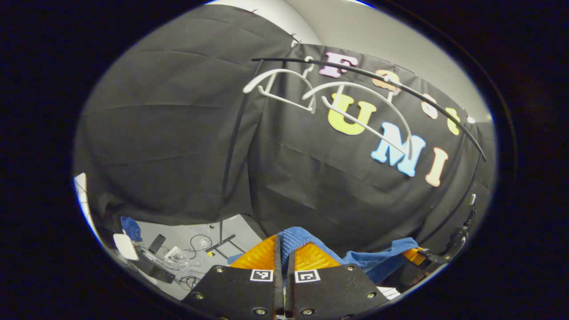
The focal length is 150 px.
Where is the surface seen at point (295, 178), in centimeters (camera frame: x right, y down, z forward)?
(9.2, 13.2, 105.2)

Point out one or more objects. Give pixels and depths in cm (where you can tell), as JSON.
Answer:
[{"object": "black rail", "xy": [312, 61], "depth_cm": 32.0}, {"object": "blue knitted garment", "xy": [295, 238], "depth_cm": 11.5}, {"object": "small blue cloth", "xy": [131, 227]}]

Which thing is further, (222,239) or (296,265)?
(222,239)

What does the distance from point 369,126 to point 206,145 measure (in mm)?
1132

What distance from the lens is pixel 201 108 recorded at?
70.9 centimetres

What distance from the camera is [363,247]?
69.2 centimetres

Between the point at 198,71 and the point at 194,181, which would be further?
the point at 194,181

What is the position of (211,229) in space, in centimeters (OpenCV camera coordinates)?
(-58.9, 61.8, 93.2)

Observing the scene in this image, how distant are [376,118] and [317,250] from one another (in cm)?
105.4

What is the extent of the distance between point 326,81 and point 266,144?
0.775 meters

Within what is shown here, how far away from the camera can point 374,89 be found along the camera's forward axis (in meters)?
0.779

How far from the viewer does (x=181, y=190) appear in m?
0.775

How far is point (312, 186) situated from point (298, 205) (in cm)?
20.0

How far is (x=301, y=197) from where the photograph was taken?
101.5 centimetres

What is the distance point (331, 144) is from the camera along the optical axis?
92.1cm

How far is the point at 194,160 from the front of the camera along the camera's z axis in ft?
2.651

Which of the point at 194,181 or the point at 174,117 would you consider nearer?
the point at 174,117

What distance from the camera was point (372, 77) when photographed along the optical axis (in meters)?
0.261
